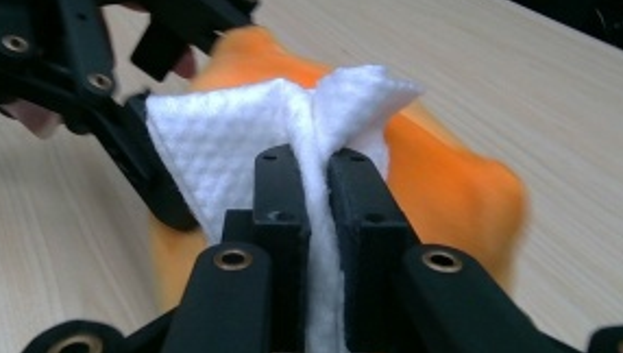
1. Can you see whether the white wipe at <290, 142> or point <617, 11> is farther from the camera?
point <617, 11>
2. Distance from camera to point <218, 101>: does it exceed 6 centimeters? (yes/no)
yes
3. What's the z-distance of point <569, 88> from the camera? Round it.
43 centimeters
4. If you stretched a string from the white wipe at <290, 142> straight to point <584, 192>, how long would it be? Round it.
28 centimeters
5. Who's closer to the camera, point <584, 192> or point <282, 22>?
point <584, 192>
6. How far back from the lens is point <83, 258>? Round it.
24 centimeters
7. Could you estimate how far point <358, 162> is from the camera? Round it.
10 centimeters
